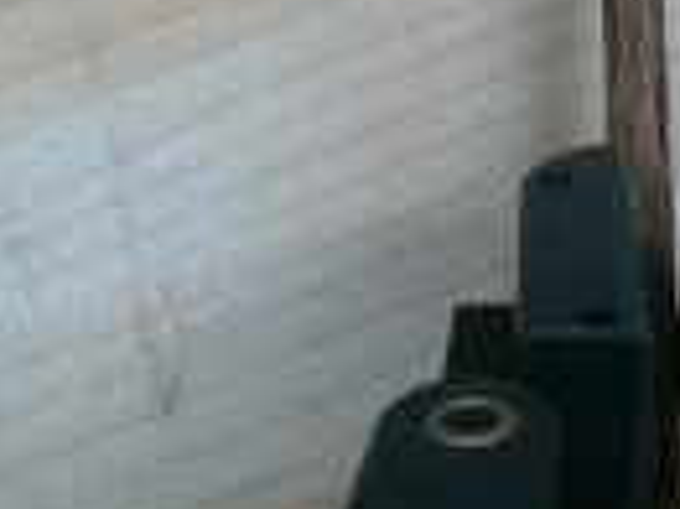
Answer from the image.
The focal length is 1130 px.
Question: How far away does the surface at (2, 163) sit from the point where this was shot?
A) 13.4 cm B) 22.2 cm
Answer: A

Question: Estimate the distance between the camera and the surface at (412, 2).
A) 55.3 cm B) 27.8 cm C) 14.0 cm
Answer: C

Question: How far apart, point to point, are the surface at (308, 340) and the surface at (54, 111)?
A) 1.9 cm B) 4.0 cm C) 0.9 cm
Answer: B

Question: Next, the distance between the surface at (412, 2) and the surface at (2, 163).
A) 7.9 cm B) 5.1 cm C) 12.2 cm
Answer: B

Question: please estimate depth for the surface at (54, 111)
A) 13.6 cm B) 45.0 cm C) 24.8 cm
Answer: A

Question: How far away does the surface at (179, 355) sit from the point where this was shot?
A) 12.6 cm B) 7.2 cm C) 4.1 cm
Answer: A

